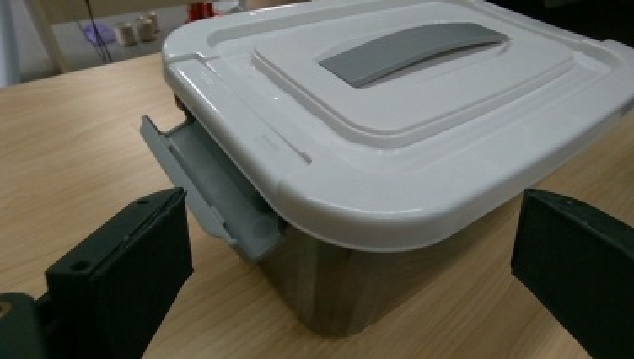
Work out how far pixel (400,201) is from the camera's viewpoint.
Around 11.4 centimetres.
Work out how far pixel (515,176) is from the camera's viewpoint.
Around 13.0 centimetres.
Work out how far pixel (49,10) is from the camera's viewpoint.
Around 127.3 centimetres.
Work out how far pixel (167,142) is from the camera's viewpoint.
Around 16.4 centimetres.
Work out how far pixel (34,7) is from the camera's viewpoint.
Around 125.8 centimetres.
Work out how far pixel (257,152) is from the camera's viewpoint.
Around 12.8 centimetres.
